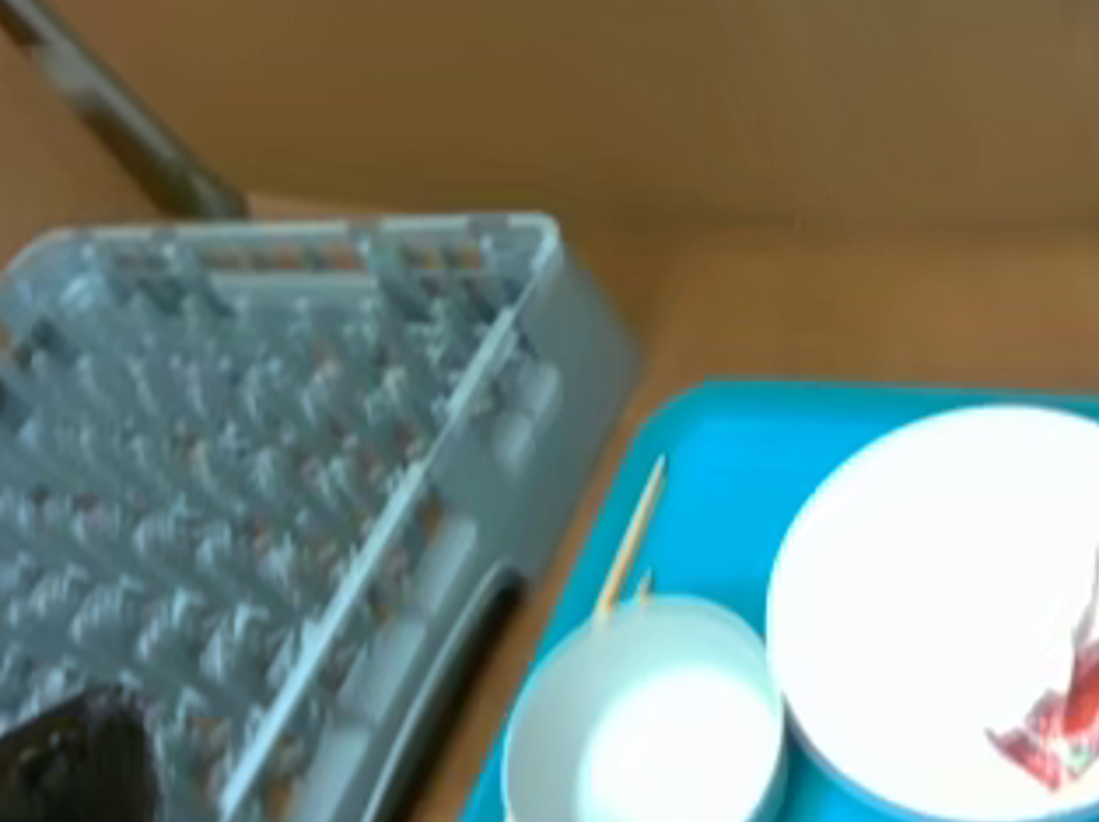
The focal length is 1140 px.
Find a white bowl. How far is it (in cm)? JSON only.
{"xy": [645, 722], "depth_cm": 50.0}
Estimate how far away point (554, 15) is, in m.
0.64
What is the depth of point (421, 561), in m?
0.53
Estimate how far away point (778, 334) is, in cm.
64.9
